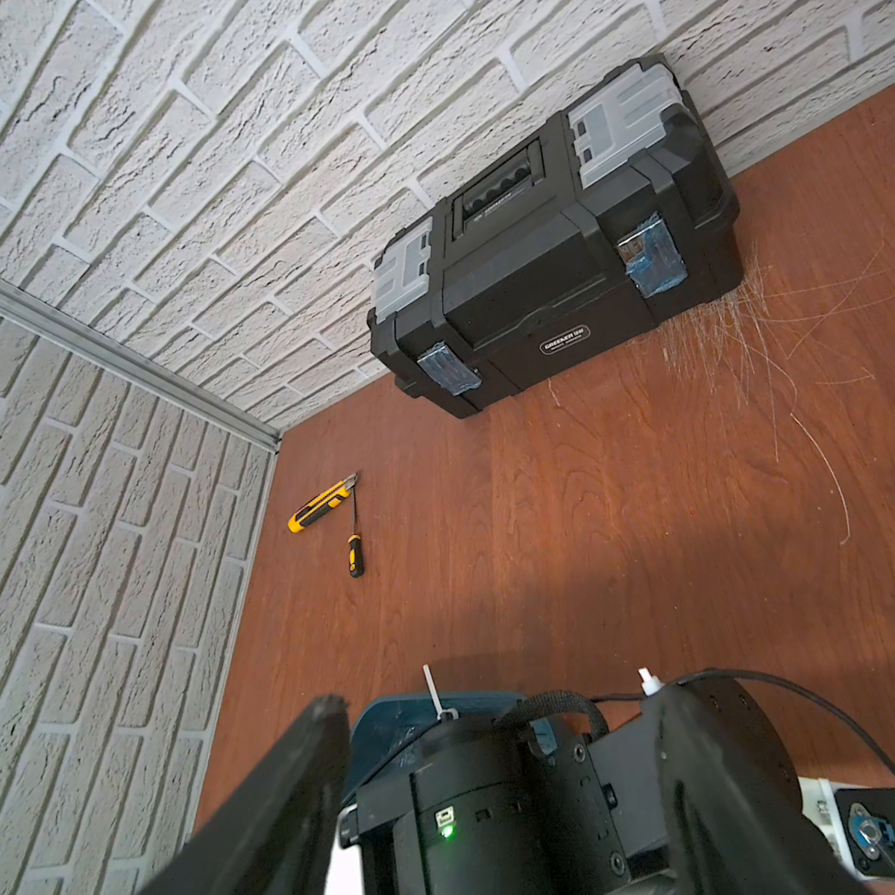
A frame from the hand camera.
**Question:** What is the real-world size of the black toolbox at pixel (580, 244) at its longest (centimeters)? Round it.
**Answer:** approximately 39 cm

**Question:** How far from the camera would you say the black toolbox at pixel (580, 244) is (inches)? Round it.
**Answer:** approximately 19 in

